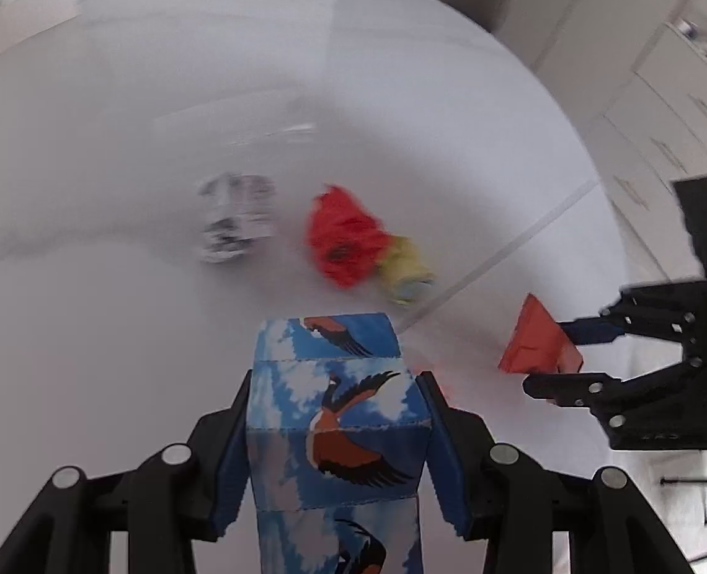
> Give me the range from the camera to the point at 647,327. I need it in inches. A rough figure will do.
~7 inches
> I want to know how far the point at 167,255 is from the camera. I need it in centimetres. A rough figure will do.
~24 centimetres
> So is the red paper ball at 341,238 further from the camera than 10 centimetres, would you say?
yes
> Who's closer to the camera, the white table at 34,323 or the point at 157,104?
the white table at 34,323
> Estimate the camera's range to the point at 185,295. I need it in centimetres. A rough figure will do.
~23 centimetres
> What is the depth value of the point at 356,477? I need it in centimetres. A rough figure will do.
~10 centimetres
